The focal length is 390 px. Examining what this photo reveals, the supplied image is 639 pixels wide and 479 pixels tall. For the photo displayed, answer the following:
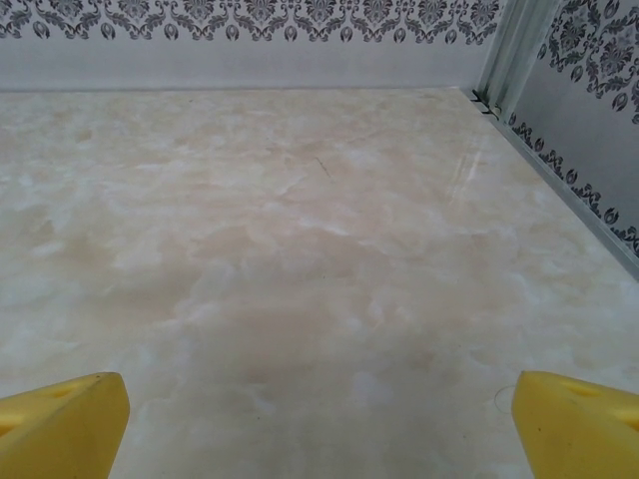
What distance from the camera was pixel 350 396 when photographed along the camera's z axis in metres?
0.182

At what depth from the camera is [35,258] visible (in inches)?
8.94

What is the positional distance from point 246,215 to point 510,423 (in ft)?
0.631

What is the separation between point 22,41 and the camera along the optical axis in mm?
374

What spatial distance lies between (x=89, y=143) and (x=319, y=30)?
25.3 cm

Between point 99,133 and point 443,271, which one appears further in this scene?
point 99,133

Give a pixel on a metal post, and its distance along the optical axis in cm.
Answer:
(514, 45), 43.2 cm

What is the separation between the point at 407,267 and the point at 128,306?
0.529ft

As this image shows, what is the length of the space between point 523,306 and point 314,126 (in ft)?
0.761

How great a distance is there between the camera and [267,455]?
0.530ft

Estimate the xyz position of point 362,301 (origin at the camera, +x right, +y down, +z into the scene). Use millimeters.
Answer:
(24, 33, 221)

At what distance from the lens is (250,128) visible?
34.8 centimetres

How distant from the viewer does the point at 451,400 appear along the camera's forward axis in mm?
184

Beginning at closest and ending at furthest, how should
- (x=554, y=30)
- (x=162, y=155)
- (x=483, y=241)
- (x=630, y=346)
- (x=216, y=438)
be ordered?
(x=216, y=438), (x=630, y=346), (x=483, y=241), (x=162, y=155), (x=554, y=30)

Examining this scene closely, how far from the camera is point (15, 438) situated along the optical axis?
63 mm

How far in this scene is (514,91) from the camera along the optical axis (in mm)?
452

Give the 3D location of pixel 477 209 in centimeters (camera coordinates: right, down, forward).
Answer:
(11.7, -2.6, 28.9)

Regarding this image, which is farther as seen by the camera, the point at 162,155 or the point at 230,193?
the point at 162,155
